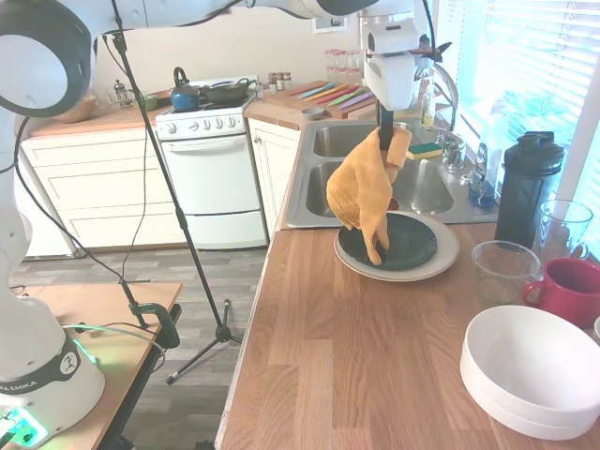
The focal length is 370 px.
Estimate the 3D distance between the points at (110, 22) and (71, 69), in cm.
8.8
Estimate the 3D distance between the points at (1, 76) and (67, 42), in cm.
6.9
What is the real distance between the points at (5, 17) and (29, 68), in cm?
4.8
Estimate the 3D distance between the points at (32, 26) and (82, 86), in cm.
6.4
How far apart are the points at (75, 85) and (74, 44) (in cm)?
4.0
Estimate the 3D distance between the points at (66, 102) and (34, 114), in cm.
3.4
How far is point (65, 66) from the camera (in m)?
0.373
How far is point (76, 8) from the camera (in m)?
0.394
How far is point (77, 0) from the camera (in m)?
0.390
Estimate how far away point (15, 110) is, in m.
0.380
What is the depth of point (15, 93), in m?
0.364
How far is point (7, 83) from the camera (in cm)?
35.7
